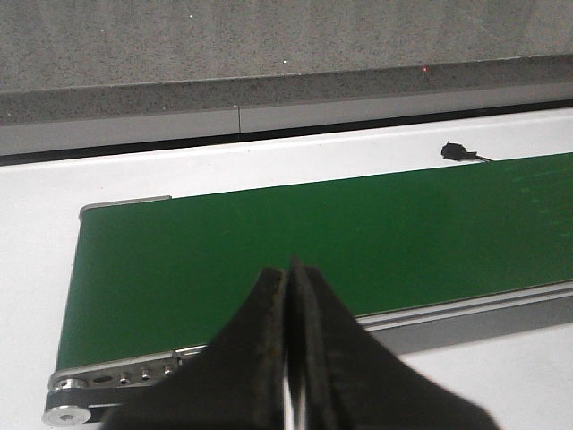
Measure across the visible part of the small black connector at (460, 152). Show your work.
Physical size ≈ 6.3 cm
Edges: (441, 149), (489, 158)
Size in the image = √((489 - 441)² + (158 - 149)²) = 49 px
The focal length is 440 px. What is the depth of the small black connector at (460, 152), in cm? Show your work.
Depth = focal length × physical size / size in the image = 440 × 6.3 / 49 = 56.6 cm
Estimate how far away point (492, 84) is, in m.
0.603
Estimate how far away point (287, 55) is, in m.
0.561
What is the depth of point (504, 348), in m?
0.378
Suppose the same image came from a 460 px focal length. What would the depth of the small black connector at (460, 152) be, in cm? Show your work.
Depth = focal length × physical size / size in the image = 460 × 6.3 / 49 = 59.1 cm
